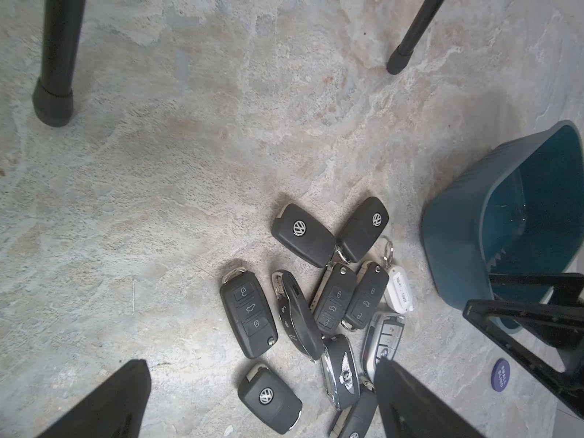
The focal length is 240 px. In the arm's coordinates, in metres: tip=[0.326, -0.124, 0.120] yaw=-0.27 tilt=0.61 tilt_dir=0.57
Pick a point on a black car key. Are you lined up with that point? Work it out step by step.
Black car key: pixel (246, 306)
Where the gripper would land if lowered vertically: (204, 294)
Gap right in the picture ~ 0.029 m
Gap up in the picture ~ -0.008 m
Picture right, in the arm's axes = (cos(yaw), sin(yaw)) = (cos(-0.27), sin(-0.27)) = (0.964, -0.267)
Picture up, in the arm's axes = (-sin(yaw), cos(yaw)) = (0.267, 0.964)
Move = gap right * picture right + gap up * picture up = 0.029 * (0.964, -0.267) + (-0.008) * (0.267, 0.964) = (0.026, -0.015) m
Goal = tip + move = (0.326, -0.124) + (0.026, -0.015) = (0.352, -0.139) m
Length of the move = sqrt(0.026**2 + (-0.015)**2) = 0.030 m
Lined up (within 0.02 m)? 0.030 >= 0.02, so no
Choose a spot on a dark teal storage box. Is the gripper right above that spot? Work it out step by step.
Dark teal storage box: pixel (504, 222)
Where the gripper would land if lowered vertically: (204, 294)
Gap right in the picture ~ 0.427 m
Gap up in the picture ~ 0.053 m
Picture right, in the arm's axes = (cos(yaw), sin(yaw)) = (cos(-0.27), sin(-0.27)) = (0.964, -0.267)
Picture up, in the arm's axes = (-sin(yaw), cos(yaw)) = (0.267, 0.964)
Move = gap right * picture right + gap up * picture up = 0.427 * (0.964, -0.267) + 0.053 * (0.267, 0.964) = (0.426, -0.063) m
Goal = tip + move = (0.326, -0.124) + (0.426, -0.063) = (0.752, -0.187) m
Length of the move = sqrt(0.426**2 + (-0.063)**2) = 0.431 m
Lined up (within 0.02 m)? 0.431 >= 0.02, so no
